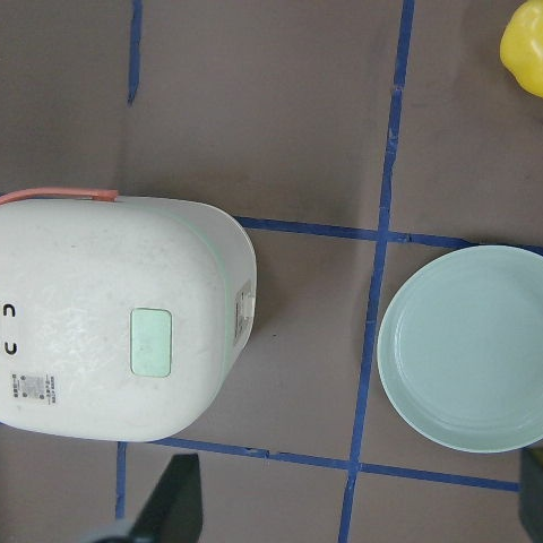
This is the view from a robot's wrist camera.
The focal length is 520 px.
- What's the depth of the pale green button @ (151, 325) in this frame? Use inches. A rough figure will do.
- That's 13in.
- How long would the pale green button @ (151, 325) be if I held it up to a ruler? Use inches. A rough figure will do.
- Somewhere around 2in.
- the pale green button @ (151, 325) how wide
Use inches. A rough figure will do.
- Roughly 1in.
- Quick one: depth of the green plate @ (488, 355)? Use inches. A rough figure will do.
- Close to 20in.
